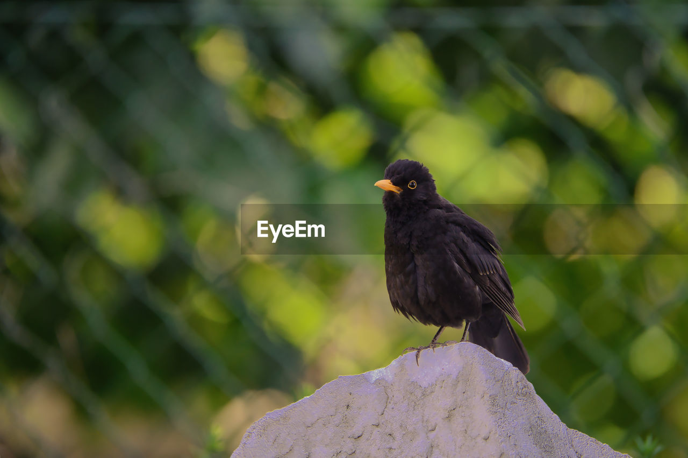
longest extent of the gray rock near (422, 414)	36.0 cm
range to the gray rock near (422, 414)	100.6 cm
